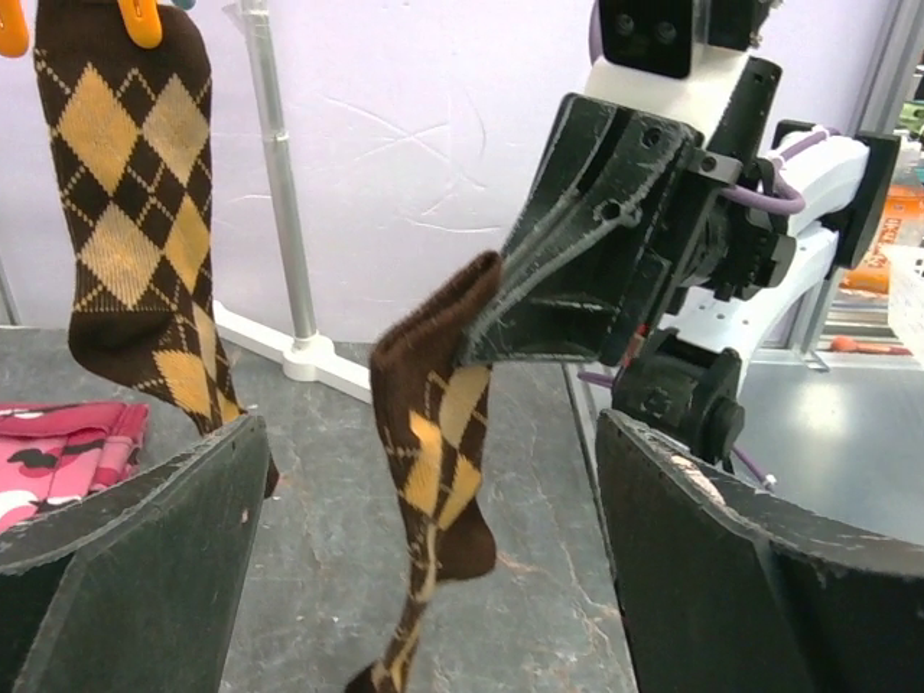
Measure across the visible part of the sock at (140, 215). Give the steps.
Actual size ~ 6.8 cm
Endpoints: (68, 222), (209, 209)
Size in the image = sqrt((209 - 68)**2 + (222 - 209)**2) = 142 px
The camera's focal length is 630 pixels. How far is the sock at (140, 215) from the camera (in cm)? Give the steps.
Distance from the camera = focal length * actual size / size in the image = 630 * 6.8 / 142 = 30.2 cm
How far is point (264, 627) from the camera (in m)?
0.41
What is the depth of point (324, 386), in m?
0.68
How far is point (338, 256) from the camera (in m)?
0.76
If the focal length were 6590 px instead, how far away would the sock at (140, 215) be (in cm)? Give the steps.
Distance from the camera = focal length * actual size / size in the image = 6590 * 6.8 / 142 = 315.6 cm
